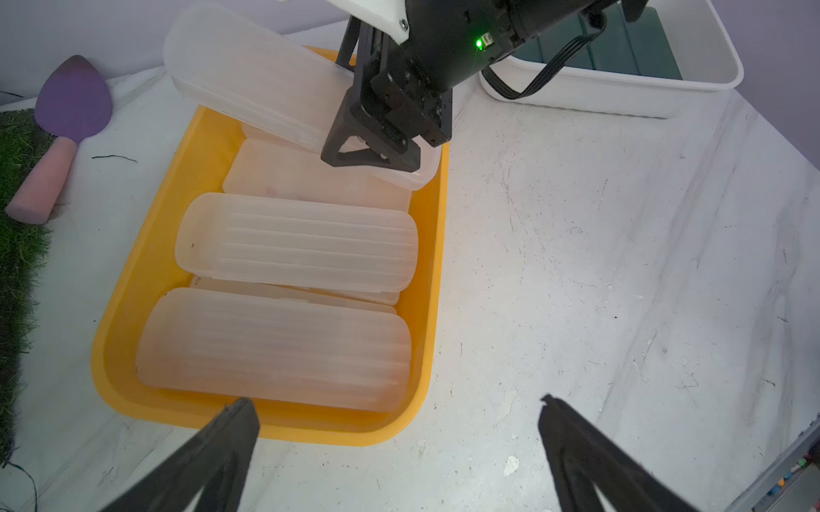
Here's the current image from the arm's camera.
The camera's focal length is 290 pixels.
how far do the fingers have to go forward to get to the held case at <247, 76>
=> 19.8cm
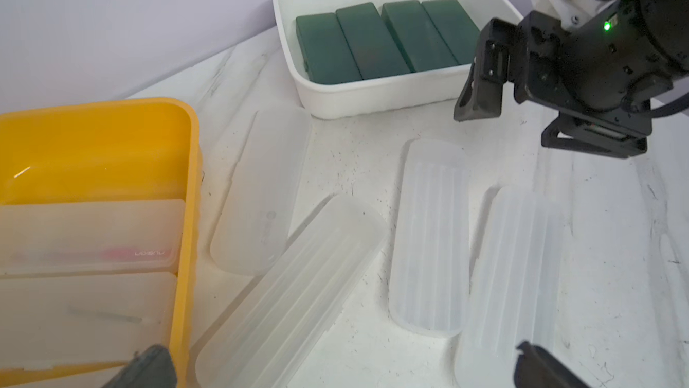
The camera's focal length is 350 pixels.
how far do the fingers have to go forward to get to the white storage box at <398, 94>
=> 38.4cm
